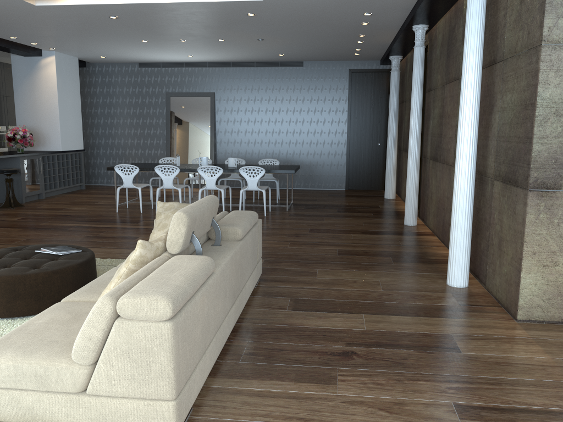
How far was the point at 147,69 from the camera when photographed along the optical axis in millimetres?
11782

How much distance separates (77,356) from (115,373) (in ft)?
0.62

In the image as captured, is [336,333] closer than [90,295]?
No

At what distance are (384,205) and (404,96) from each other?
242 cm

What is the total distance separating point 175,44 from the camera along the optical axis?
9.19 meters

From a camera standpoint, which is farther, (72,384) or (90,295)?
(90,295)

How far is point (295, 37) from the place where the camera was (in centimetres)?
841

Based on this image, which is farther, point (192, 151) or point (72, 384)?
point (192, 151)

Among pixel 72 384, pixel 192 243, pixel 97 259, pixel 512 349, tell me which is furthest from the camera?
pixel 97 259

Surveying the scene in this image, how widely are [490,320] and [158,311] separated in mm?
2676

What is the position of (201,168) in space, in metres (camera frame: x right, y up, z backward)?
(-1.41, 0.74, -8.58)

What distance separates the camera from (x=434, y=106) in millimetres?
6960

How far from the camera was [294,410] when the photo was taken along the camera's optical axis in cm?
250

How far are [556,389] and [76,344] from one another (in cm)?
254

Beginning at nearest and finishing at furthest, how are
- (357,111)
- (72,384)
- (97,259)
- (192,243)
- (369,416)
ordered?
(72,384) → (369,416) → (192,243) → (97,259) → (357,111)

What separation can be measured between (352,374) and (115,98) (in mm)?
10831

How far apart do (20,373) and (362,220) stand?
609 centimetres

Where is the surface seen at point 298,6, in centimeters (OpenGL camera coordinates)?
(22, 265, -631)

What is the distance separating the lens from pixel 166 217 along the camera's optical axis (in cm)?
441

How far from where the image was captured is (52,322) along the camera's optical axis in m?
2.61

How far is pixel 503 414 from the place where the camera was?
97.4 inches

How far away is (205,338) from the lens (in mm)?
2641

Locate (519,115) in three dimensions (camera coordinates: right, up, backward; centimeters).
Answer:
(181, 73, -371)
